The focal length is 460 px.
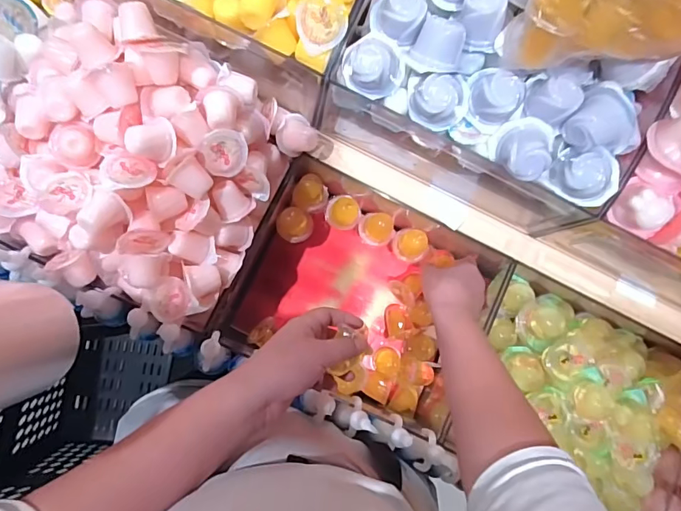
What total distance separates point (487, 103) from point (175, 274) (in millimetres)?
367

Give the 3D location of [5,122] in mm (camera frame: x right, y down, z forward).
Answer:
(-345, -137, 477)

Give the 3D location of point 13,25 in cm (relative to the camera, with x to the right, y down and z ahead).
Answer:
(-35.7, -25.0, 50.5)

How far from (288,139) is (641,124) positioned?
0.36m

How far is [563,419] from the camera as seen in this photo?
54.6cm

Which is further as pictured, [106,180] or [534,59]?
[106,180]

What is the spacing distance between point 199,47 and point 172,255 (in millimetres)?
222

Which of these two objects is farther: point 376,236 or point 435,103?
point 376,236

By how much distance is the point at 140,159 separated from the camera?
468mm

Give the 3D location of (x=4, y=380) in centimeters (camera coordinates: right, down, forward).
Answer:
(-25.0, 9.3, 34.5)

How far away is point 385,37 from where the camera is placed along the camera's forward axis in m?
0.44

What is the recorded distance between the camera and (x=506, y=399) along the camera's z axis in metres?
0.42

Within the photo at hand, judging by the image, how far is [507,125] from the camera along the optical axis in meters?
0.45

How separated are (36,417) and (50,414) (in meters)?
0.07

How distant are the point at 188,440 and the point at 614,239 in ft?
1.54

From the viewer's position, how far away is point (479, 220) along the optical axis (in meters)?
0.60

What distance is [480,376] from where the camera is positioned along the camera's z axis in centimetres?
44.3

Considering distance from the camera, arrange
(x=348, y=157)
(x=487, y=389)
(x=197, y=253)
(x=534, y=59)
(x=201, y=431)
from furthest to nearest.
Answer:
1. (x=348, y=157)
2. (x=197, y=253)
3. (x=487, y=389)
4. (x=534, y=59)
5. (x=201, y=431)

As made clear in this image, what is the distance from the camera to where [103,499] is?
0.31m

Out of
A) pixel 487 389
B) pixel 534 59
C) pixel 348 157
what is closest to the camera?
pixel 534 59

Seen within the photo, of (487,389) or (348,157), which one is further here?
(348,157)

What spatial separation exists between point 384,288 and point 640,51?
40.4 centimetres

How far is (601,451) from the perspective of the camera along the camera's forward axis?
551mm
